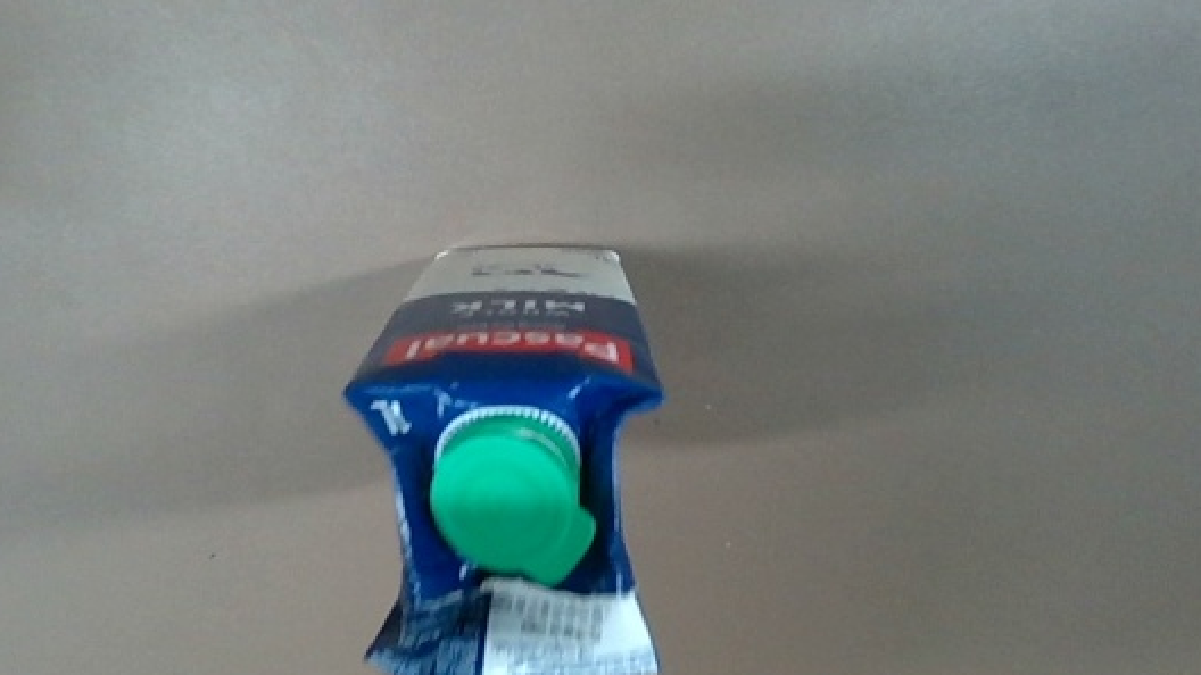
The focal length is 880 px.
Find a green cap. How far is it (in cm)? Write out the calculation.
Location: (510, 514)
Endpoints: (496, 572), (535, 411)
Size in the image = sqrt((535 - 496)^2 + (572 - 411)^2) = 166 px
True size: about 3.5 cm
Depth = focal length * true size / size in the image = 880 * 3.5 / 166 = 18.6 cm
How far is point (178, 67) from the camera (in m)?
0.340
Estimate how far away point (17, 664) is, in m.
0.433
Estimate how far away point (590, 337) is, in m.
0.207
